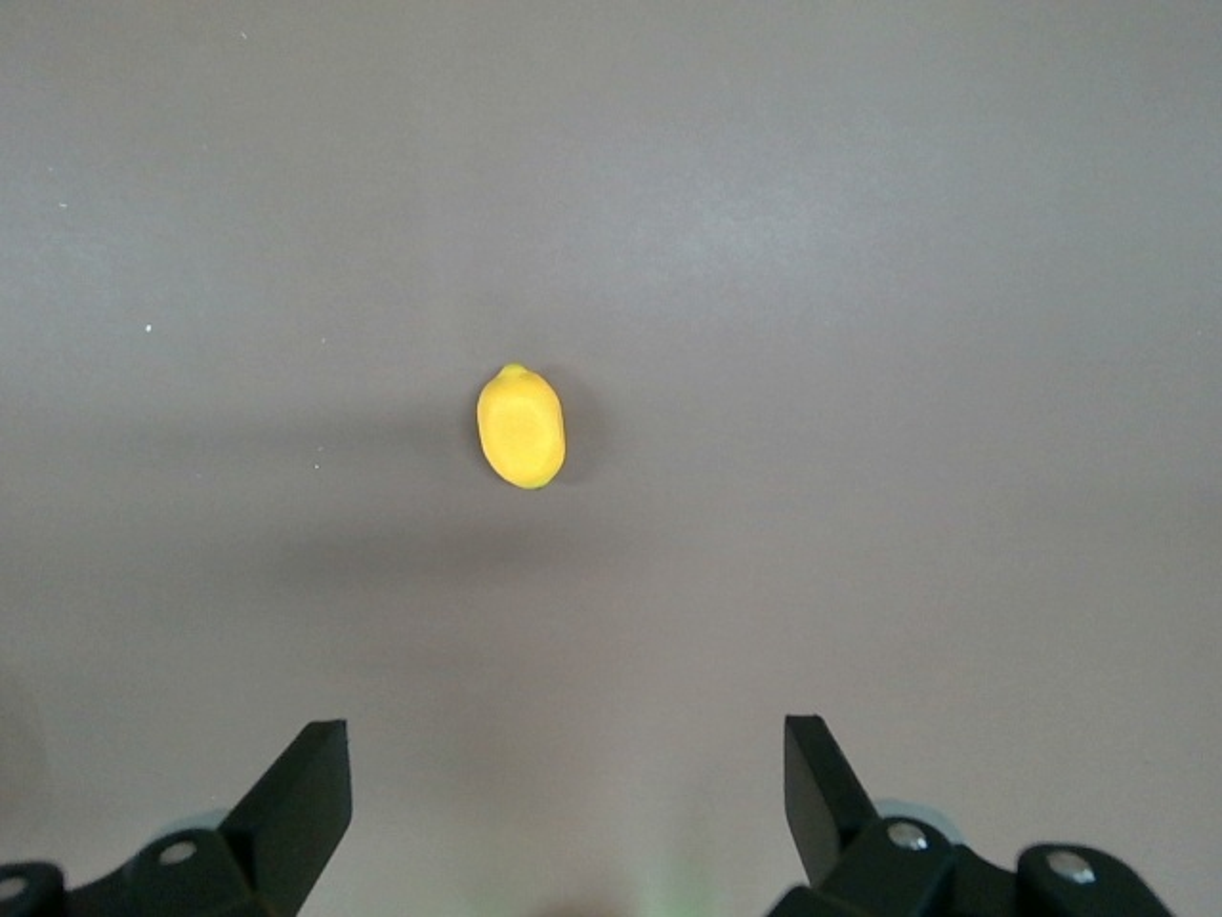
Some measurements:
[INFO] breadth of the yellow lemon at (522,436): 60 millimeters
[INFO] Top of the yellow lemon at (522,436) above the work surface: 50 millimeters
